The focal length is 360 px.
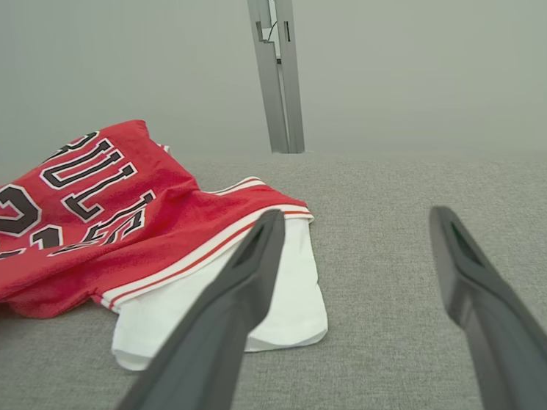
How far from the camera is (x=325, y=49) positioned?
67.6cm

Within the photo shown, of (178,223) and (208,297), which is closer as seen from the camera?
(208,297)

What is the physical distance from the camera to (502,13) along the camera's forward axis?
56.8cm

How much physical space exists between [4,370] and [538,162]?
526 mm

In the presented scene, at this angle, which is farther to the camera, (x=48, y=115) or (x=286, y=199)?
(x=48, y=115)

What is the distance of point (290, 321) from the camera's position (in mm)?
236

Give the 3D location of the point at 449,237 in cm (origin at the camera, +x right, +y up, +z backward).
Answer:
(4.5, -0.9, -8.7)

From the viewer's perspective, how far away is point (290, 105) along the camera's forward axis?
0.754 meters

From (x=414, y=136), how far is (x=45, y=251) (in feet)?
2.147

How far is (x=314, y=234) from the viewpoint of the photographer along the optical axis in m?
0.313

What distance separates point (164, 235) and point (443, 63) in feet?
1.974

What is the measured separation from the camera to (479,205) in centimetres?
32.1

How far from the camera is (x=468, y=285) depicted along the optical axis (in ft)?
0.242

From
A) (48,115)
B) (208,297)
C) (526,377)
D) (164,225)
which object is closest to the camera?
(526,377)

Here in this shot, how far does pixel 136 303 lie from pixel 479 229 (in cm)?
27.3

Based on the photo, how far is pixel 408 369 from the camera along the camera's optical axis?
203mm

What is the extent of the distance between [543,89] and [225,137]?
26.38 inches

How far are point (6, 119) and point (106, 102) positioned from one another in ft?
0.862

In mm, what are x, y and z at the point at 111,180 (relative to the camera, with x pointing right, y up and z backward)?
(-137, 21, -338)

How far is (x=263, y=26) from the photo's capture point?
26.88 inches

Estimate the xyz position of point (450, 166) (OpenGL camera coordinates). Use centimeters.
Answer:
(20.8, 4.5, -39.7)

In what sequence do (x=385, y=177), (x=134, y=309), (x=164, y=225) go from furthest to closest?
1. (x=385, y=177)
2. (x=164, y=225)
3. (x=134, y=309)

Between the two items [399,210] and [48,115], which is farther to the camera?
[48,115]
